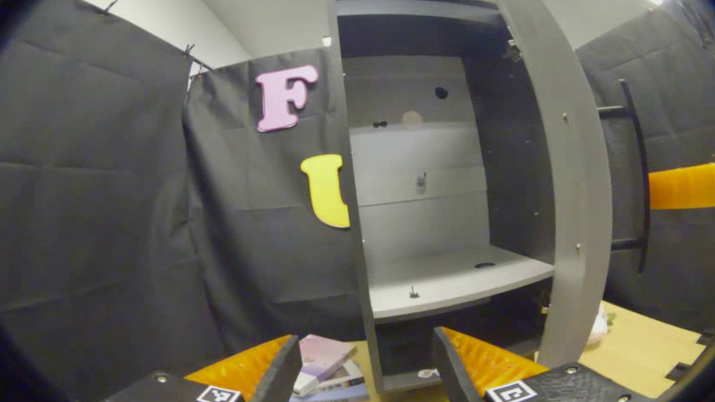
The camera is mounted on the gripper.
which is deeper pixel x=502, y=73 or pixel x=190, y=319

Pixel x=190, y=319

Checking: how far is pixel x=197, y=123 from pixel x=167, y=69?

0.366 metres

Which lies at the greater depth: pixel x=215, y=76 or pixel x=167, y=69?

Pixel x=215, y=76

Next: pixel x=451, y=194 or pixel x=292, y=239, which is closer to the camera?

Pixel x=451, y=194

Estimate the distance from the camera to pixel x=197, y=123.

1.046 metres

